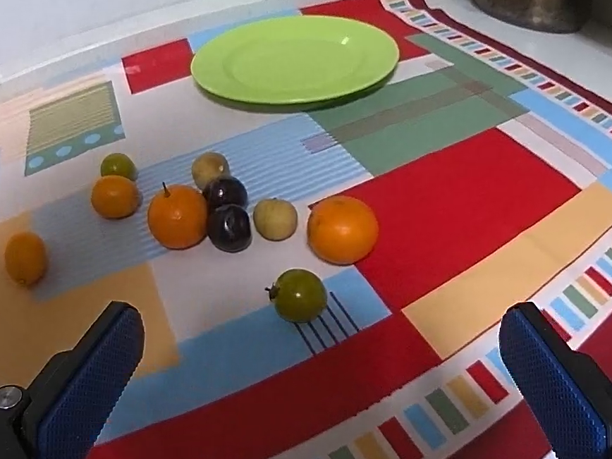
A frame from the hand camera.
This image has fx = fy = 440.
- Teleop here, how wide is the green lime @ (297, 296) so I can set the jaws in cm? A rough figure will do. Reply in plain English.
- Just about 3 cm.
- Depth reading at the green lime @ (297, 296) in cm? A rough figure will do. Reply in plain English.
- Roughly 21 cm.
